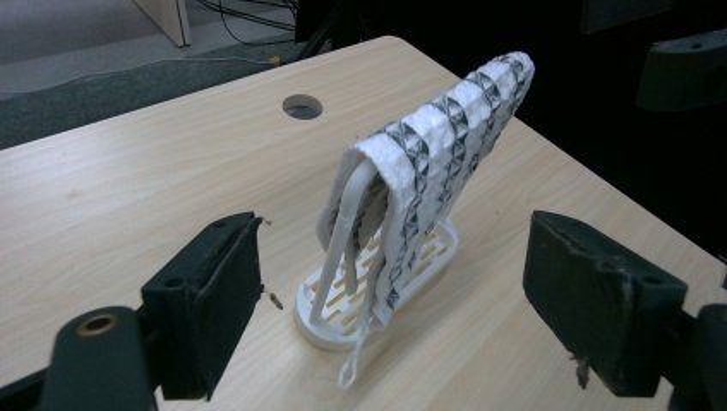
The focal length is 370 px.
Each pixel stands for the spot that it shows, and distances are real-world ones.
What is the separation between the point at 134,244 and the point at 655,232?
550mm

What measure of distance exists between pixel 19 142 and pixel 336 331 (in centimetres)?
131.6

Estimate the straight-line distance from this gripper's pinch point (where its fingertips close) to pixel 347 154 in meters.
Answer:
0.05

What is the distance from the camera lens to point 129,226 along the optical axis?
0.32m

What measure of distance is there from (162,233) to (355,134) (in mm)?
233

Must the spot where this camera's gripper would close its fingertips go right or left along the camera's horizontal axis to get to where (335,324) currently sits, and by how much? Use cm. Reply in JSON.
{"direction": "left", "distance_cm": 3.1}

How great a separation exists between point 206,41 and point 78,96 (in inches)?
21.47

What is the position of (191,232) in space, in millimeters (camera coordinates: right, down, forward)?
(-150, 23, 323)

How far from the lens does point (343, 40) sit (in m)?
1.43

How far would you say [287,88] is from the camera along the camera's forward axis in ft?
1.55

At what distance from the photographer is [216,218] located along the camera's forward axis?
1.104ft

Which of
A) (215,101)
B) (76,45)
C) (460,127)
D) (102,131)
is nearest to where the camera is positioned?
(460,127)

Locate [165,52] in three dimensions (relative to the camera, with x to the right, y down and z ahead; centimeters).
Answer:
(-79.2, -61.5, 147.7)

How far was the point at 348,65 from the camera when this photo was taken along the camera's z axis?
529 millimetres

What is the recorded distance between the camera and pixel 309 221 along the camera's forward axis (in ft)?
1.16

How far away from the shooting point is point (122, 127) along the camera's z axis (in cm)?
38.3

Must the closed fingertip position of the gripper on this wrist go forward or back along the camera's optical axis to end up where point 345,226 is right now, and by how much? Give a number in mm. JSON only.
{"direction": "forward", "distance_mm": 50}

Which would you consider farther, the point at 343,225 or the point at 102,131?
the point at 102,131

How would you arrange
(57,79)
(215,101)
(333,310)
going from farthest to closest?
(57,79) → (215,101) → (333,310)

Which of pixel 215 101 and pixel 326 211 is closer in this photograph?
pixel 326 211

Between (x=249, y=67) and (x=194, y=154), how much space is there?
1.28 m

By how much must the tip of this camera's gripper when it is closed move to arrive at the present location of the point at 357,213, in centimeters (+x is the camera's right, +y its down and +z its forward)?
(-1.2, -0.4, 4.8)

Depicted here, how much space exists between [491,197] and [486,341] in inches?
6.64

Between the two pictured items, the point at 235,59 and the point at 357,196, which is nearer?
the point at 357,196

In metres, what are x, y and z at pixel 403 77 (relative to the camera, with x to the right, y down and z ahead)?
(0.058, -0.185, 0.536)

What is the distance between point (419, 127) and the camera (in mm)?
154

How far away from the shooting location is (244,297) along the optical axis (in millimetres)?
82
